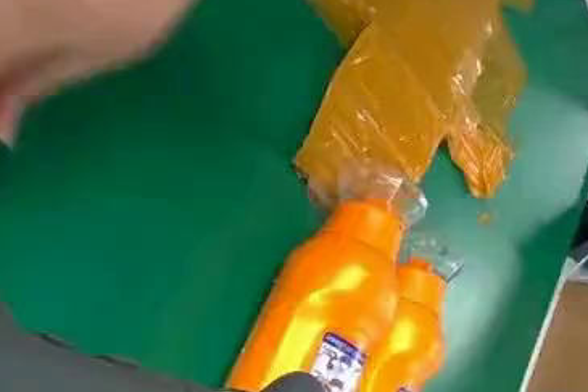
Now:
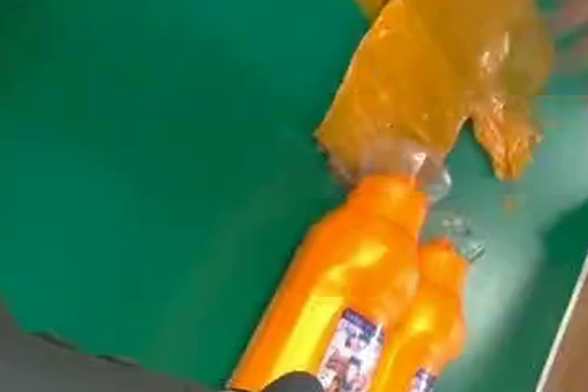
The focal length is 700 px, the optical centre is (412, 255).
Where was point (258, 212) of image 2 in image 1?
[239, 238]
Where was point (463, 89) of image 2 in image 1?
[437, 111]
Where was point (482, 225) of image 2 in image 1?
[458, 243]
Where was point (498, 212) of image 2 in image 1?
[474, 230]
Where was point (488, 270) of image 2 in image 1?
[466, 287]
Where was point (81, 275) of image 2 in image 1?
[66, 308]
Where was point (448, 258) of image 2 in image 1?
[426, 278]
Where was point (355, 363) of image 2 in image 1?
[337, 385]
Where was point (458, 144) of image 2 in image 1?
[433, 165]
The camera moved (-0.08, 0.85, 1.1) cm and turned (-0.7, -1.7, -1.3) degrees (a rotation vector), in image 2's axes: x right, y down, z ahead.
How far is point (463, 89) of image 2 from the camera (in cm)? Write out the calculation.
In image 1: (437, 111)
Lens distortion: small
Corrected for the turn = (437, 111) rotated by (0.7, 1.7, 1.3) degrees = (461, 103)
Parallax in y = 103 - 89 = 14 px
Pixels from centre = 103 - 255 = -152 px
Depth = (focal length * move down - pixels from centre * move ahead) / parallax = (700 * 0.85 - (-152) * 1.1) / 14 = (595 - (-167.2)) / 14 = 762.2 / 14 = 54.4 cm
